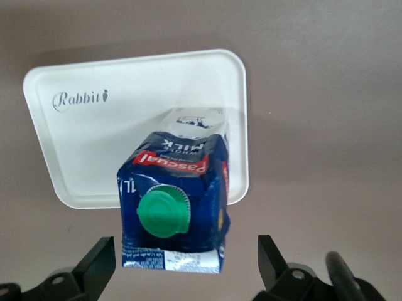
Query: Tell me the horizontal and vertical moves to align the end effector with the milk at <172, 201>.
Result: Left 0.7cm, then up 3.1cm
